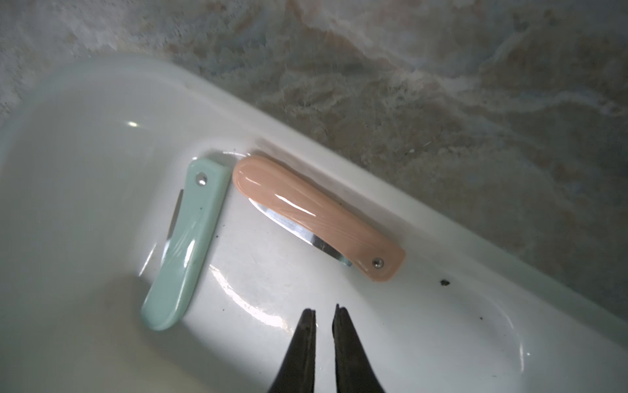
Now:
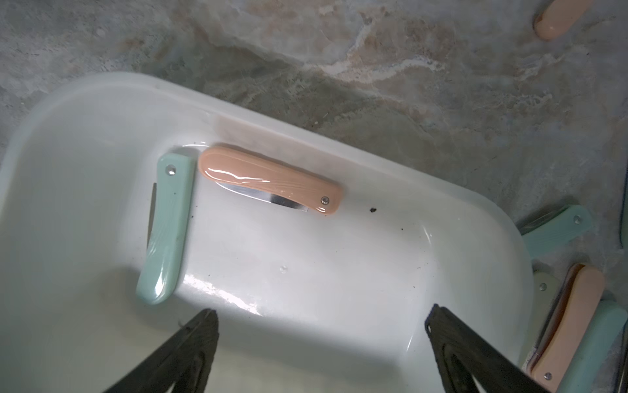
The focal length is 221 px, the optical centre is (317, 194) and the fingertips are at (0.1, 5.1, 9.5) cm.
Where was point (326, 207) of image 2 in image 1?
[377, 272]
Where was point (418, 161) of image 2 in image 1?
[545, 238]
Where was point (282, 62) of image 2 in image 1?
[387, 62]
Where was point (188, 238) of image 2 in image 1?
[207, 261]
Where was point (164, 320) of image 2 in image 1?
[165, 349]
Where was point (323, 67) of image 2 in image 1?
[440, 79]
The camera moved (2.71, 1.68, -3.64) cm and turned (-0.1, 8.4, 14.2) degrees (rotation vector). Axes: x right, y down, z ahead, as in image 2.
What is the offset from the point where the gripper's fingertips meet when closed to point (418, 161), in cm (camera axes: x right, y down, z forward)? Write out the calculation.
Same point in image 1: (545, 238)
Lens distortion: small
Corrected for the turn = (545, 238) rotated by (0.1, -8.4, -14.2) degrees = (490, 186)
Disparity in x = 490 - 418 = 72 px
Pixels from centre = 490 - 317 = 173 px
Depth = (focal length · move right - pixels from centre · move ahead) / disparity = (221 · 2.71 - 173 · (-3.64)) / 72 = (598.91 - (-629.72)) / 72 = 1228.63 / 72 = 17.1 cm
Right of the camera ≈ 7.7 cm
Down from the camera ≈ -2.3 cm
Offset = (right, down, depth) - fingertips = (7.7, -2.3, 17.1) - (0.1, 5.1, 9.5) = (7.6, -7.4, 7.6) cm
Between the fingers? no
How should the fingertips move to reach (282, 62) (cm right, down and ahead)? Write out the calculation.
Same point in image 1: (387, 62)
Lens distortion: small
Corrected for the turn = (387, 62) rotated by (0.1, -8.4, -14.2) degrees = (320, 56)
Disparity in x = 320 - 282 = 38 px
Pixels from centre = 320 - 317 = 3 px
Depth = (focal length · move right - pixels from centre · move ahead) / disparity = (221 · 2.71 - 3 · (-3.64)) / 38 = (598.91 - (-10.92)) / 38 = 609.83 / 38 = 16.0 cm
Right of the camera ≈ -2.6 cm
Down from the camera ≈ -8.9 cm
Offset = (right, down, depth) - fingertips = (-2.6, -8.9, 16.0) - (0.1, 5.1, 9.5) = (-2.7, -14.0, 6.5) cm
Between the fingers? no
